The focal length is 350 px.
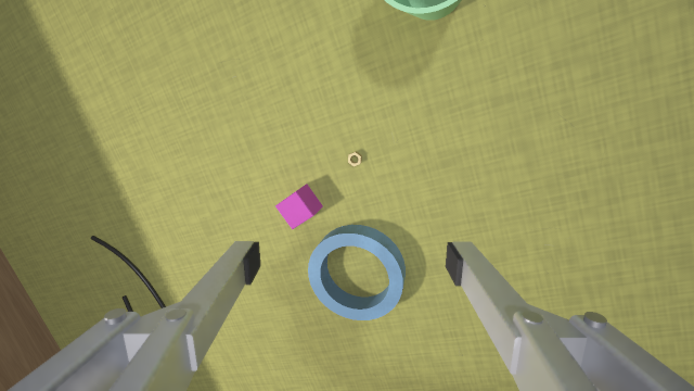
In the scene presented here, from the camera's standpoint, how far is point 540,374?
0.240 ft

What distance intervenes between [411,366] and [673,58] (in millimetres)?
383

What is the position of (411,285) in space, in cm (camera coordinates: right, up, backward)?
(7.1, -9.8, -38.7)

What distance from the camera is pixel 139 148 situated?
16.95 inches

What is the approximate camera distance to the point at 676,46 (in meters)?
0.266

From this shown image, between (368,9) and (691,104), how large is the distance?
27.0cm

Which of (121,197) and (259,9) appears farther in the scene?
(121,197)

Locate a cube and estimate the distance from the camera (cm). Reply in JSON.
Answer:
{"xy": [299, 206], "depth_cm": 36.0}

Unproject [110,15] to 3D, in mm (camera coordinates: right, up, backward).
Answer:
(-260, 197, -387)

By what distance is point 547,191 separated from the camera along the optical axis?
1.052 feet

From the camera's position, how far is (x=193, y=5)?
0.358 meters

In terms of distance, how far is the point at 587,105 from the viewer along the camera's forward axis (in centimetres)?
29.3

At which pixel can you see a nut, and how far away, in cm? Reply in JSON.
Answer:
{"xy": [350, 159], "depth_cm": 35.7}

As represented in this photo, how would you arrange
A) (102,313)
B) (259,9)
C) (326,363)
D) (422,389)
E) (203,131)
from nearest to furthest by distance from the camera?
(259,9) → (203,131) → (422,389) → (326,363) → (102,313)

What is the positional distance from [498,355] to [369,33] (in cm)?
35.8

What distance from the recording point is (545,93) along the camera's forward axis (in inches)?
11.73

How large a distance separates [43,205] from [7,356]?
0.818 ft

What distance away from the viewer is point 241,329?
1.563 feet

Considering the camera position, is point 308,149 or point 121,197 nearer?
point 308,149
